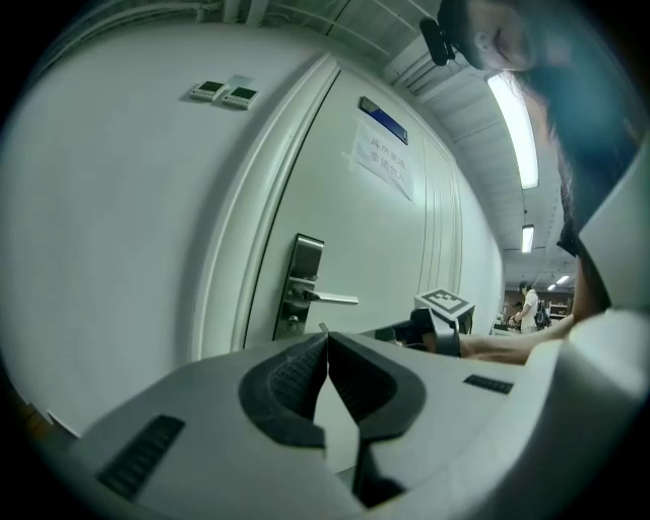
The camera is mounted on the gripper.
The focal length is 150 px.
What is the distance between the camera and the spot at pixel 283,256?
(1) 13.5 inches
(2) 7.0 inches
(1) 13.5 inches
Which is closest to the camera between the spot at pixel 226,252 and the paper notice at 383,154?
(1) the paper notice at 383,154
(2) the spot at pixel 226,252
(2) the spot at pixel 226,252
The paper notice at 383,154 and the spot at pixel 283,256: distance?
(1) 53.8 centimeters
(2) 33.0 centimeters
(1) 53.8 centimeters
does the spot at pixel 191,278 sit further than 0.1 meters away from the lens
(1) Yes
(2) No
(1) Yes
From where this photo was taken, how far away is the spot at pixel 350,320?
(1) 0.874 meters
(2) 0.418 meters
(2) 0.418 meters
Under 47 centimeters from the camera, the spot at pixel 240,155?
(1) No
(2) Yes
(2) Yes
